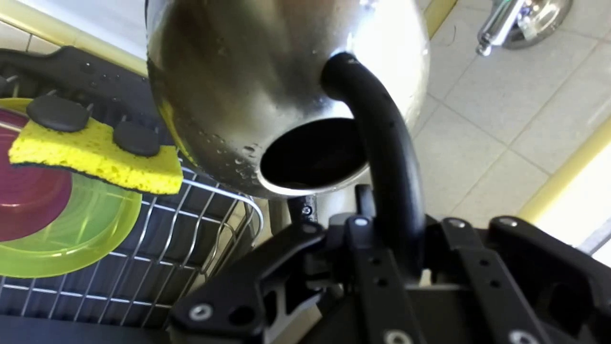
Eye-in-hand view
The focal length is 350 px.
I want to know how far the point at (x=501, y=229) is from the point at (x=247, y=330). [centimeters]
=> Around 9.0 cm, point to point.
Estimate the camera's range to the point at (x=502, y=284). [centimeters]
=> I'd estimate 8.6 cm.
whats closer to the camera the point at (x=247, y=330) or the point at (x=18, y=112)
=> The point at (x=247, y=330) is in front.
